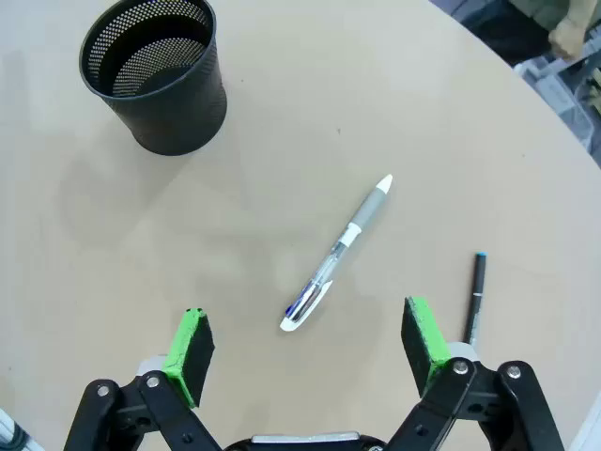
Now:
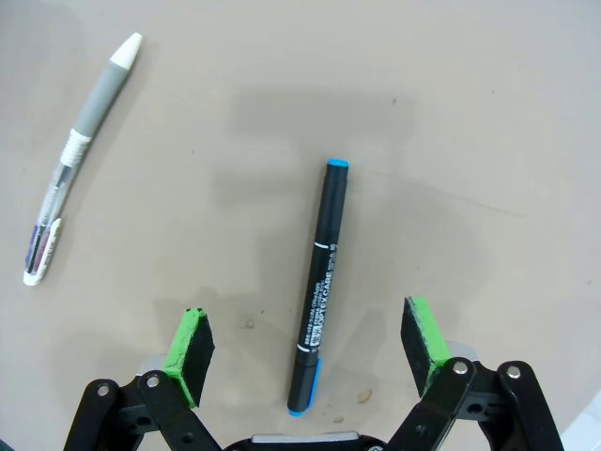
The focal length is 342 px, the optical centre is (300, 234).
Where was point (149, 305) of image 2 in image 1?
[382, 339]
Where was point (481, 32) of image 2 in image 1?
[527, 186]
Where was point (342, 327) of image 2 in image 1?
[478, 342]
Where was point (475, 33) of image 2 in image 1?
[525, 186]
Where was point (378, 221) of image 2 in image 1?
[493, 282]
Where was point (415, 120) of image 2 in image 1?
[505, 233]
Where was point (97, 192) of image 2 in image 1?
[358, 265]
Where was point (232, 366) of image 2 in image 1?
hidden
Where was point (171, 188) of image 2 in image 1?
[405, 266]
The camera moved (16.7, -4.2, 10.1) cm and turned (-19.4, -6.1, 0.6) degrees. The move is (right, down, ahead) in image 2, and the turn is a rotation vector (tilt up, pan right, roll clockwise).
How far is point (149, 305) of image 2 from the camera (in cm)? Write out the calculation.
Match in image 1: (382, 339)
Lens distortion: too large to triangulate
Estimated depth ≈ 15.6 cm
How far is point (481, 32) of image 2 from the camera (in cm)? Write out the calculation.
Match in image 1: (527, 186)
Lens distortion: too large to triangulate
Estimated depth ≈ 12.7 cm
